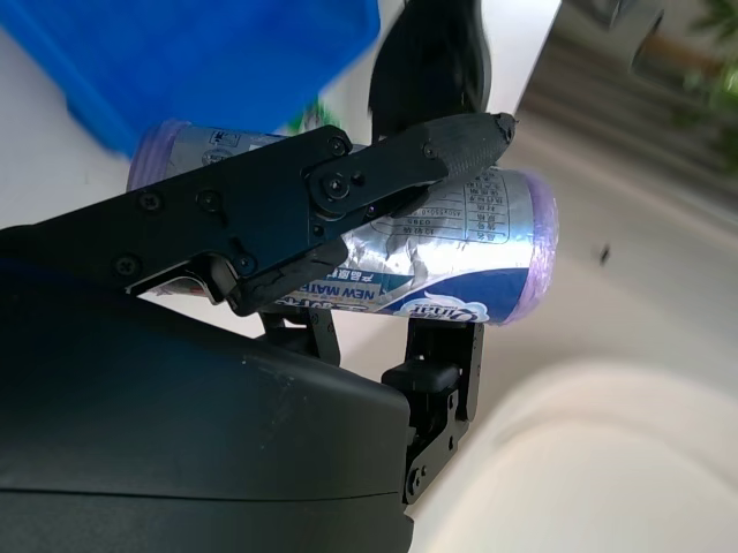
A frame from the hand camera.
**how far away is pixel 113,192 from the camera in this shot**
Approximately 0.281 m

**Range to pixel 70,66?**
Approximately 0.210 m

**Find the distance between pixel 110,70 and the camera.**
Approximately 0.247 m

**Tell me which of pixel 67,81 and pixel 119,65 is more distant from the lens.**
Pixel 119,65

**camera to pixel 59,101 distance pls**
Approximately 0.230 m

**How far is it from pixel 54,209 over to pixel 67,81?**
Approximately 0.082 m

**Camera-to-pixel 54,209 range?**
Approximately 0.258 m

